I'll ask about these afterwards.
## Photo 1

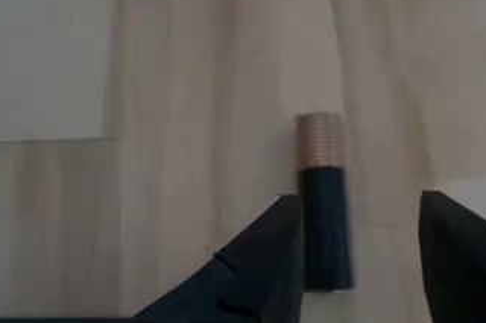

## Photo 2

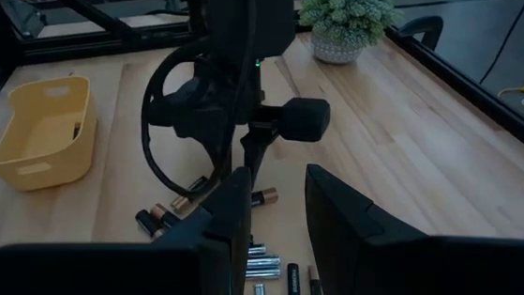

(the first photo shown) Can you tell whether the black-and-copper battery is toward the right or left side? Right
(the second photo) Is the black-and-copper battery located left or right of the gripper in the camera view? Left
